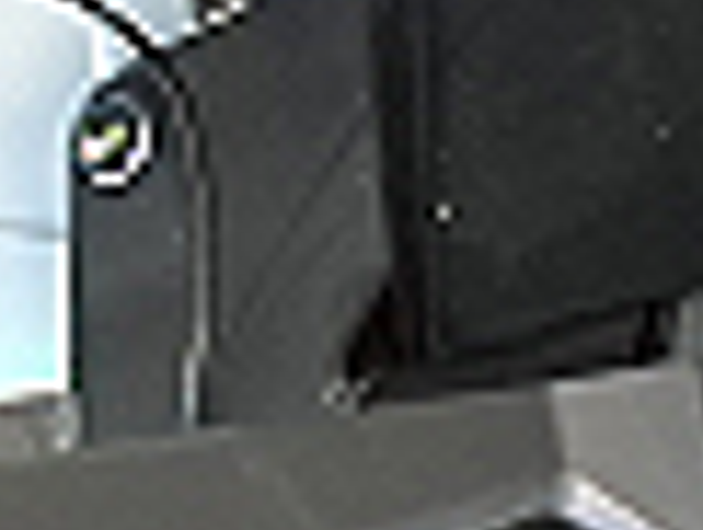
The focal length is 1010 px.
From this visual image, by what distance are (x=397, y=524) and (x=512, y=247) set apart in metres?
0.31

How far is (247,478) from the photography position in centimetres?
17.2

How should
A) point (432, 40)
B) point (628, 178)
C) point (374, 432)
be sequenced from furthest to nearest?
point (432, 40), point (628, 178), point (374, 432)

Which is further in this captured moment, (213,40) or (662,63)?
(213,40)

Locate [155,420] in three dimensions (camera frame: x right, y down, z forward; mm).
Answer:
(-101, 83, 585)

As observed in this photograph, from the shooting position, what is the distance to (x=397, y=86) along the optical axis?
54.7 centimetres

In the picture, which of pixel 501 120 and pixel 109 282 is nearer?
pixel 501 120

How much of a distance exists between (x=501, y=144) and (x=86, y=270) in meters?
0.27

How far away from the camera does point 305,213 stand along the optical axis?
0.55m

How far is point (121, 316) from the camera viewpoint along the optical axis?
24.28 inches

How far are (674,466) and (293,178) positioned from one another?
0.32 m

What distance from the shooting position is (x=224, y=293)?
57.3 cm

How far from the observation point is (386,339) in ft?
1.64

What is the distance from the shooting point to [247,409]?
0.55 m

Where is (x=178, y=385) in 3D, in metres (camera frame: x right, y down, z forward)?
(-0.089, 0.064, 0.581)

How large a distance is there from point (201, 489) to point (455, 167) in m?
0.39

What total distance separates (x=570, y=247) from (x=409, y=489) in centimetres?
29.2

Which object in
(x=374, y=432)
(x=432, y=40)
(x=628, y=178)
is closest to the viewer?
(x=374, y=432)

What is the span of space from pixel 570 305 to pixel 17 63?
0.46 metres

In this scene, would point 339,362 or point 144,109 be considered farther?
point 144,109

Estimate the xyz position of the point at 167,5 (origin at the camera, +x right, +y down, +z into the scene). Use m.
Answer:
(-0.148, -0.215, 0.868)

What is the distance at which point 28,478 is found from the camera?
14.3 centimetres

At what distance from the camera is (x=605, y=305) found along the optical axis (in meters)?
0.46
